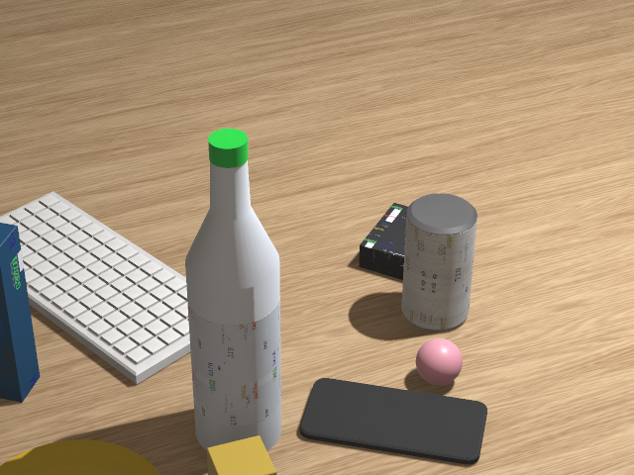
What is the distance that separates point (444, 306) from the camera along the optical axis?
1.292 metres

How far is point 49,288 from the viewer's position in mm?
1337

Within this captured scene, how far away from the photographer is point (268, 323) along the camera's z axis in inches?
43.31

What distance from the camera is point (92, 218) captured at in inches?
56.77

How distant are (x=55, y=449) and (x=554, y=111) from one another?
792mm

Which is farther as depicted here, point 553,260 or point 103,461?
point 553,260

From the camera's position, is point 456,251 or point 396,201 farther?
point 396,201

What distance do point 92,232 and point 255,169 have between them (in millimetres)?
222

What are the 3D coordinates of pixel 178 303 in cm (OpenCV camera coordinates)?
(-13.4, 6.4, 132.0)

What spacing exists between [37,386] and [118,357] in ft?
0.256

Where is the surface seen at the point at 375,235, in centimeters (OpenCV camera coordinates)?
(6.1, -0.3, 139.4)

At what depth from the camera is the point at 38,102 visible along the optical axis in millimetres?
1669

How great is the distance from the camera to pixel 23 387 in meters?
1.223

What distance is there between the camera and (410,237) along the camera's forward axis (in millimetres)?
1267

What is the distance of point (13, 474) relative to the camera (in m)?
1.137

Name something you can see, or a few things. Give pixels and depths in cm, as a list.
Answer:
- phone (395, 421): 119.9 cm
- ball (439, 361): 122.3 cm

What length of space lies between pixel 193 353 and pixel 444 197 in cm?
30.4

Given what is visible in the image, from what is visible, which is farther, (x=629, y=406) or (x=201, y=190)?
(x=201, y=190)
